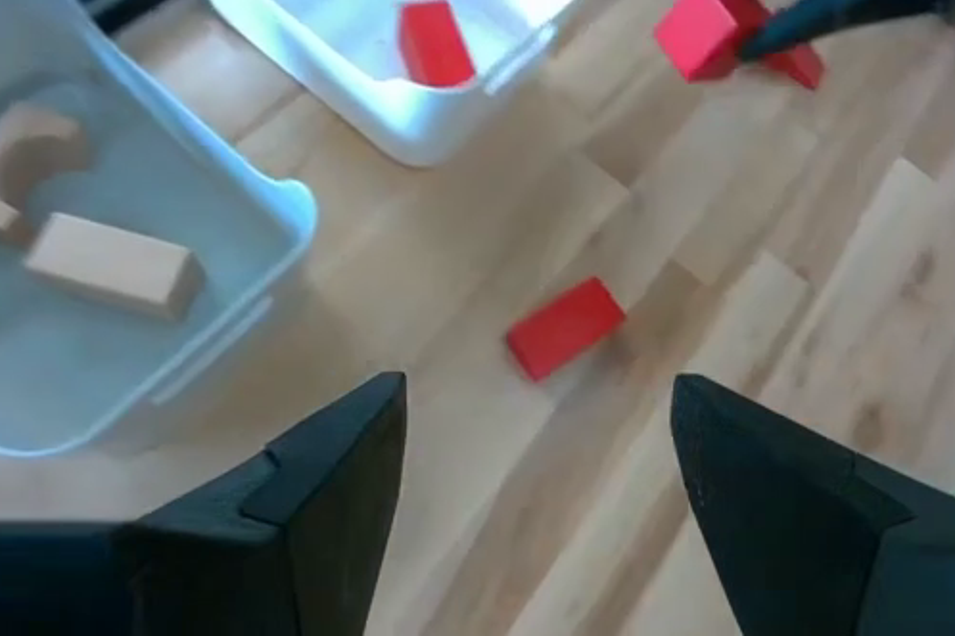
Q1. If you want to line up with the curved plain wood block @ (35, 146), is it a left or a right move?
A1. left

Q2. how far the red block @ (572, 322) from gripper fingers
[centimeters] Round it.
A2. 22

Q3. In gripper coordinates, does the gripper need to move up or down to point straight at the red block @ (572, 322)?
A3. down

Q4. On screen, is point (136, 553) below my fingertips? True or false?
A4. True.

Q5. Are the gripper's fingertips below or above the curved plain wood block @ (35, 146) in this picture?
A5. Below.

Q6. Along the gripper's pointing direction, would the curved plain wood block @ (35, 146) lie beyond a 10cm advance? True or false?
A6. True.

